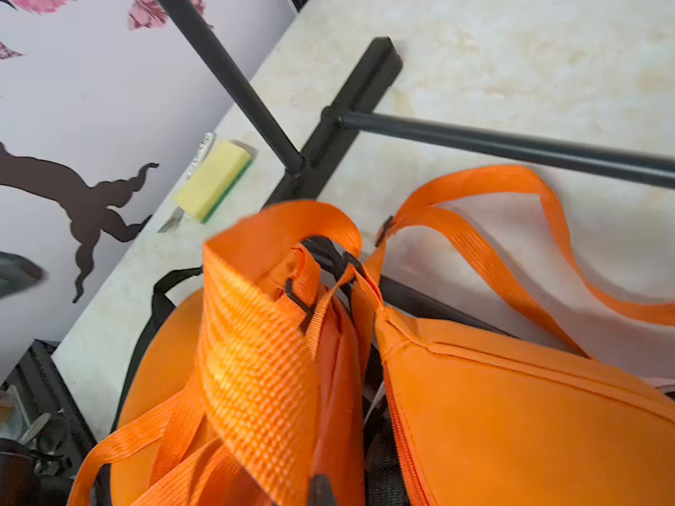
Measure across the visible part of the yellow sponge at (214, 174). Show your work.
Real size: about 11.6 cm
Edge pixels: (185, 213), (237, 146)
Size in the image = sqrt((237 - 185)^2 + (213 - 146)^2) = 85 px
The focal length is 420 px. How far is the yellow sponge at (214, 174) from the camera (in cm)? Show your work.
Distance = focal length * real size / size in the image = 420 * 11.6 / 85 = 57.3 cm
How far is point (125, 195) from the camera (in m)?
0.706
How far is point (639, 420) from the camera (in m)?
0.186
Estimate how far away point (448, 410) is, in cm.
23.6
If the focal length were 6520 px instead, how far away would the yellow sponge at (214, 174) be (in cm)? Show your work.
Distance = focal length * real size / size in the image = 6520 * 11.6 / 85 = 889.8 cm
